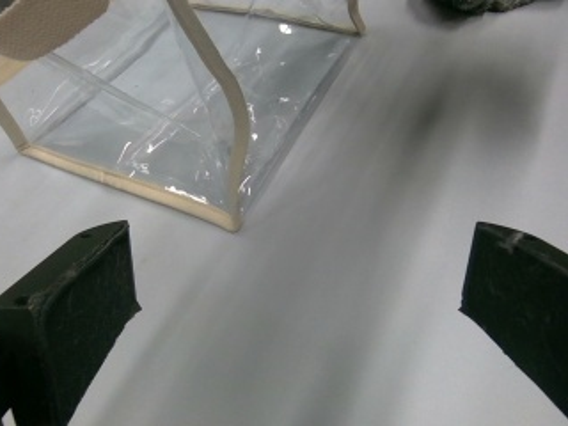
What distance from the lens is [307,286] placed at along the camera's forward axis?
23.2cm

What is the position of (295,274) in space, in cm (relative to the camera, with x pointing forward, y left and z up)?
(23.7, -0.7, -3.7)

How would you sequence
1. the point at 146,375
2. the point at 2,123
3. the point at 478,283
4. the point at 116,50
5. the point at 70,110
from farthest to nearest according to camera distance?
the point at 116,50
the point at 70,110
the point at 2,123
the point at 146,375
the point at 478,283

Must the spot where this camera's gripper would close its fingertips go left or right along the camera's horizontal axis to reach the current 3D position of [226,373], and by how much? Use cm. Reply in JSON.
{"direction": "left", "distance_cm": 3.5}

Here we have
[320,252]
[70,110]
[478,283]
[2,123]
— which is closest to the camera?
[478,283]

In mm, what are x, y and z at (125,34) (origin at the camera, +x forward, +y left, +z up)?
(393, 166, 187)

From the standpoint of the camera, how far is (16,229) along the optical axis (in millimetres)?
263

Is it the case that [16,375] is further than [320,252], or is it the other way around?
[320,252]

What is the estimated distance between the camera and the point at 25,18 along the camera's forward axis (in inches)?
5.92

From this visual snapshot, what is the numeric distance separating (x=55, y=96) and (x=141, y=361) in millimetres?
266

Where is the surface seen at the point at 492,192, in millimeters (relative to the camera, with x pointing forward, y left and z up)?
(264, -139, 14)

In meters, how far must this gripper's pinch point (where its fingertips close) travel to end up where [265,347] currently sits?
0.119

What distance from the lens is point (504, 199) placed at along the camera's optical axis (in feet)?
0.854

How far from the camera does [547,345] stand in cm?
6.5

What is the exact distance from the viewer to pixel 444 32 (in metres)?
0.368

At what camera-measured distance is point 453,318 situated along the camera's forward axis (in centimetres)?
21.7

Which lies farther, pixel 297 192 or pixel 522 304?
pixel 297 192

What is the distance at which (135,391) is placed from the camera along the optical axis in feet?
0.655

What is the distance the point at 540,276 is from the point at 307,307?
16.7cm

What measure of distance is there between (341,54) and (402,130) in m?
0.108

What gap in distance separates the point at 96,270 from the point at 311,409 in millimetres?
156

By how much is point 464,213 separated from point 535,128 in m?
0.102

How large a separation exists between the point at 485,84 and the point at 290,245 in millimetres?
220

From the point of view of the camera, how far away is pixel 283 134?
0.304 metres

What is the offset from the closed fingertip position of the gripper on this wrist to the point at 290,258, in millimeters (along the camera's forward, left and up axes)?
(129, 0, -21)

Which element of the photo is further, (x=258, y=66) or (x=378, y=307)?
(x=258, y=66)

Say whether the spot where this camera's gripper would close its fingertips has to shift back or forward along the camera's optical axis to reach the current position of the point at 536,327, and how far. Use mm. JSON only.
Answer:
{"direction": "back", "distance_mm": 47}
